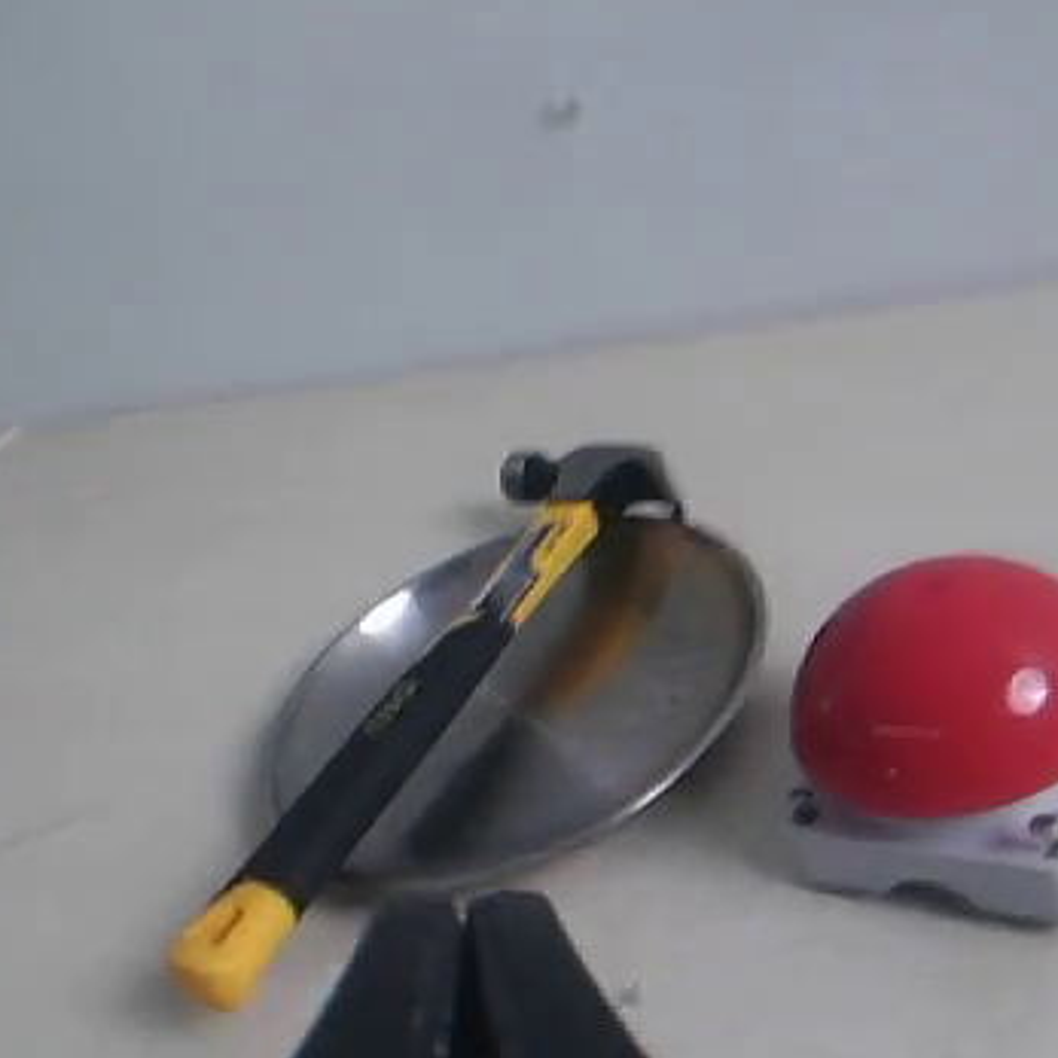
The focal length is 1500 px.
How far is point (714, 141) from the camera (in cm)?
68.4
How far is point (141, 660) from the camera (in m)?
0.741
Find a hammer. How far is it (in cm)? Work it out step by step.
Position in the image: (596, 486)
Opposite edges: (169, 960), (631, 445)
Size in pixels = √((631 − 169)² + (960 − 445)²) = 692 px
True size ≈ 25.8 cm
Depth = focal length × true size ÷ size in pixels = 1500 × 25.8 ÷ 692 = 55.9 cm
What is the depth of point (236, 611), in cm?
74.0
